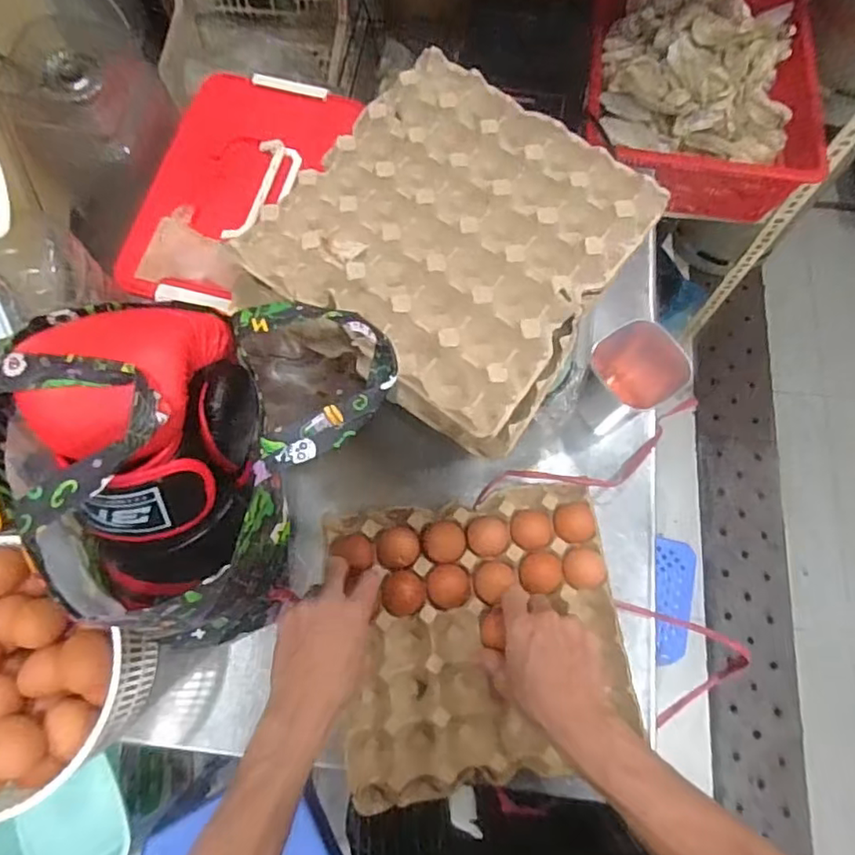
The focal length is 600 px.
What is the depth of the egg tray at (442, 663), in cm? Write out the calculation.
Endpoints: (340, 725), (629, 667)
Actual size ≈ 31.0 cm
Apparent size = √((629 − 340)² + (725 − 667)²) = 295 px
Depth = focal length × actual size ÷ apparent size = 600 × 31.0 ÷ 295 = 63.1 cm
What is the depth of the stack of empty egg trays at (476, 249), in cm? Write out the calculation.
Endpoints: (263, 207), (546, 396)
Actual size ≈ 31.6 cm
Apparent size = √((546 − 263)² + (396 − 207)²) = 340 px
Depth = focal length × actual size ÷ apparent size = 600 × 31.6 ÷ 340 = 55.8 cm
